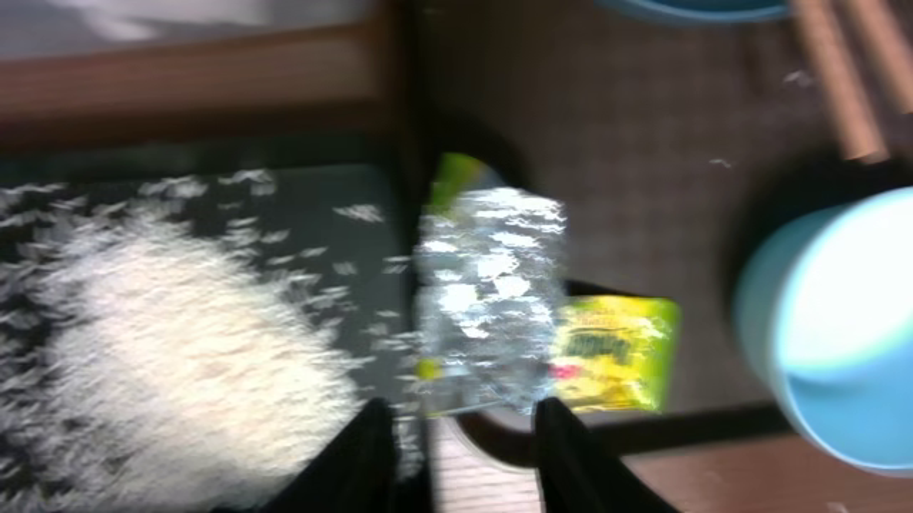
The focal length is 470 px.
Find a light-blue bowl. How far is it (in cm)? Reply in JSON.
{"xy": [822, 305], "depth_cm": 23.3}
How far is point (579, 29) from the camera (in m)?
0.213
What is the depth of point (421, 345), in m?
0.192
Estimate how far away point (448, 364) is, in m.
0.193
